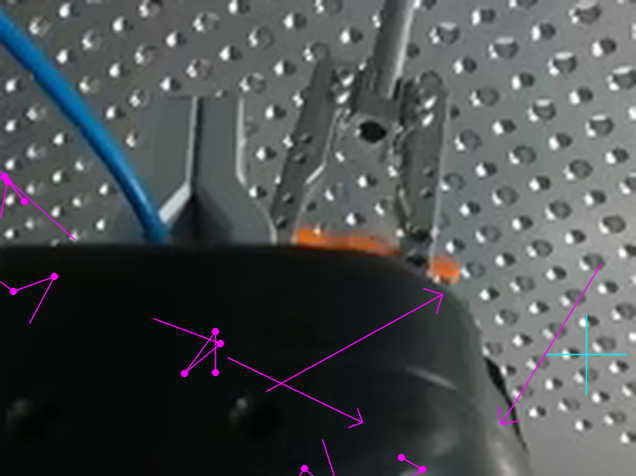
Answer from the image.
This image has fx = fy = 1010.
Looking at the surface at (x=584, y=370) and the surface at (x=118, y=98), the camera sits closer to the surface at (x=118, y=98).
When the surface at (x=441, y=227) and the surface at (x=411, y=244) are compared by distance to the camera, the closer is the surface at (x=411, y=244).
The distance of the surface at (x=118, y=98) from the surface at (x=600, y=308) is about 20.5 cm.
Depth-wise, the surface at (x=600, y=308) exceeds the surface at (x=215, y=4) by 6.3 cm.
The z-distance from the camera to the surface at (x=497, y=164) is 36.8 cm.
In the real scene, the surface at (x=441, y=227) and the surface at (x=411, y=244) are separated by 20.1 cm, point to point.
